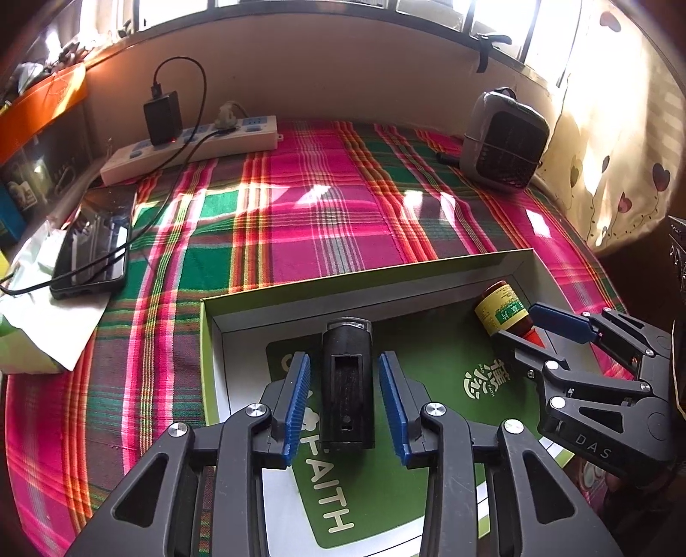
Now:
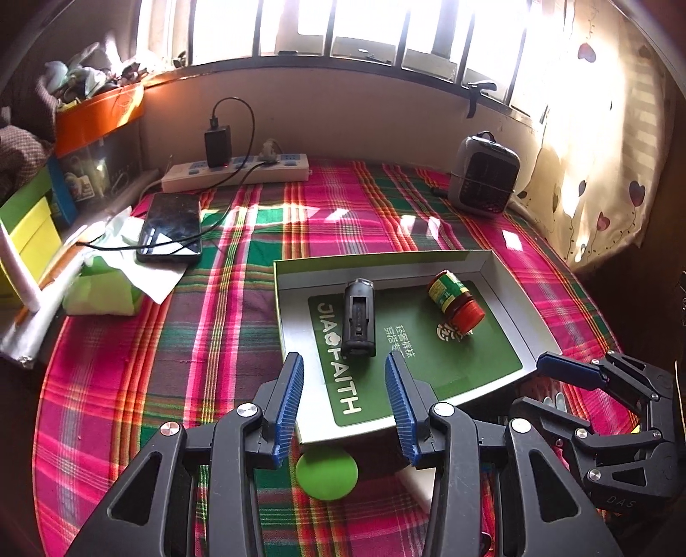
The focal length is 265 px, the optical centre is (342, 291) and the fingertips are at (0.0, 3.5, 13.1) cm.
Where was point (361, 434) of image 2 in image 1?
out of view
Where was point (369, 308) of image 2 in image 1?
[364, 372]
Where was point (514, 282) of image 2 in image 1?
[555, 285]
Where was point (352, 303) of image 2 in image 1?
[334, 368]
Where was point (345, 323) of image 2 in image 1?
[326, 398]
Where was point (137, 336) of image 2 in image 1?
[65, 402]
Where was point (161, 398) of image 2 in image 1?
[102, 491]
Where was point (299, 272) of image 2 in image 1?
[250, 309]
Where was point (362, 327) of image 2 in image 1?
[352, 417]
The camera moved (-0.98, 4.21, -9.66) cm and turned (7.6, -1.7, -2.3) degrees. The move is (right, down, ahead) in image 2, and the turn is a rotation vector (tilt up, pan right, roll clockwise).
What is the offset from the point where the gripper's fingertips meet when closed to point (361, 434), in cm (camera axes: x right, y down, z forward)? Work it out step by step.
Same point in image 1: out of view, so can't triangulate
Depth by eye ≈ 13.0 cm
Right of the camera ≈ 1.1 cm
Down from the camera ≈ 7.9 cm
Offset = (right, down, depth) − fingertips = (1.1, 7.9, 13.0) − (0.0, 3.5, 13.1) = (1.1, 4.4, -0.1) cm
Would the fingertips close on that exact spot? no
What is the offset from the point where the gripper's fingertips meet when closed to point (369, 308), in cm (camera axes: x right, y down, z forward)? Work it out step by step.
Same point in image 1: (364, 372)
Lens distortion: small
Without the rotation = (364, 372) rotated by (-7.6, 1.7, 2.3) degrees = (369, 414)
Disparity in y = 414 − 308 = 106 px
Pixels from centre = 414 − 291 = 123 px
Depth = (focal length × move down − pixels from centre × move ahead) / disparity = (265 × 4.21 − 123 × (-9.66)) / 106 = (1115.65 − (-1188.18)) / 106 = 2303.83 / 106 = 21.7 cm
Right of the camera = (x − centre x) × depth / focal length = (369 − 342) × 21.7 / 265 = 2.2 cm
Down from the camera = (y − centre y) × depth / focal length = (308 − 291) × 21.7 / 265 = 1.4 cm
Offset = (right, down, depth) − fingertips = (2.2, 1.4, 21.7) − (0.0, 3.5, 13.1) = (2.2, -2.1, 8.6) cm
Would the fingertips close on that exact spot? no
